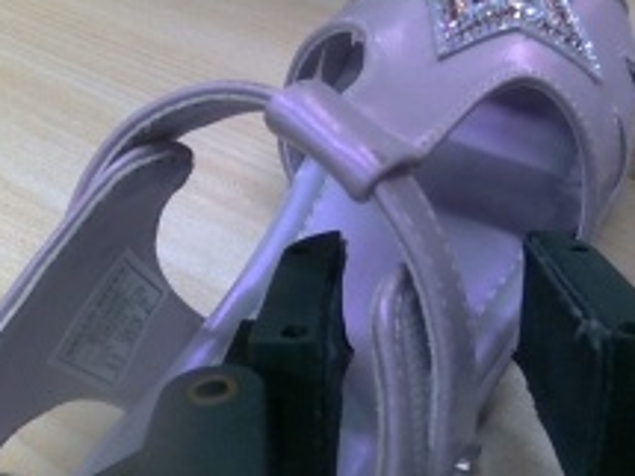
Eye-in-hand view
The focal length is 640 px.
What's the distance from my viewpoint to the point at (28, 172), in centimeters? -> It's roughly 17.0cm from the lens.
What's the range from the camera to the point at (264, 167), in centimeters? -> Depth: 16.2cm.
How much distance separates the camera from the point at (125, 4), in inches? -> It's 8.0in away.
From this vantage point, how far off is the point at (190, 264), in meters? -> Depth: 0.149m.
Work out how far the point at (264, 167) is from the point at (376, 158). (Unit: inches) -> ~3.6in
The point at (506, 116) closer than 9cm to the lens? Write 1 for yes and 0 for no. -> 0
